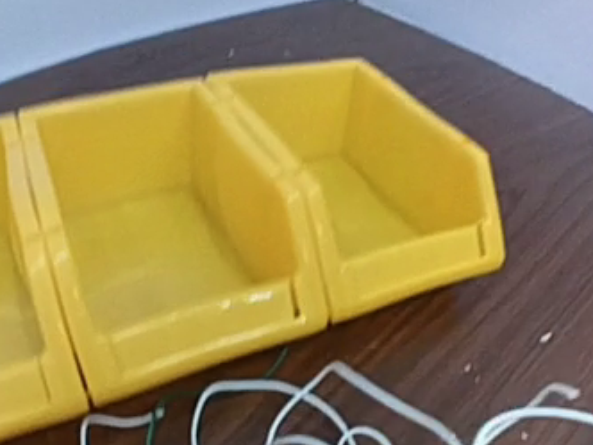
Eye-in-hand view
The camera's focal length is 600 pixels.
further back: the surface at (384, 383) or the surface at (583, 50) = surface at (583, 50)
depth of the surface at (177, 251) (centimetres) = 36.1
camera-to-surface at (302, 354) distance (centimetres) = 30.9
